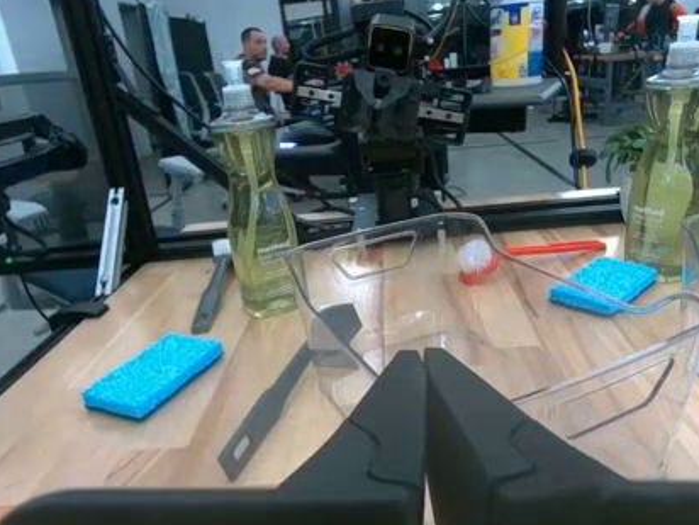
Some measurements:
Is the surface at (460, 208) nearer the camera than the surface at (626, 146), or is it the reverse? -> the surface at (626, 146)
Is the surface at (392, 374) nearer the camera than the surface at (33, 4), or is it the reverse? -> the surface at (392, 374)
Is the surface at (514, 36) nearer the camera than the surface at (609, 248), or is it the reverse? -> the surface at (609, 248)
